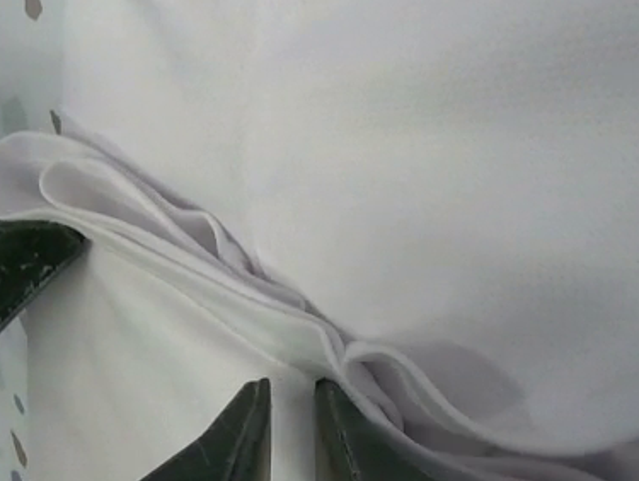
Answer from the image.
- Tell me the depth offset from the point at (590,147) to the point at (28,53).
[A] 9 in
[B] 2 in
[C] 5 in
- [C]
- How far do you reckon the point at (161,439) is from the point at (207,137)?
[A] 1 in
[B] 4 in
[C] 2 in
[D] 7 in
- [B]
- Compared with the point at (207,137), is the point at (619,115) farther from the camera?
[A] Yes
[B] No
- [B]
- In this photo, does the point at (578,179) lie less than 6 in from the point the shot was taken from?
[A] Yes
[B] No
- [A]
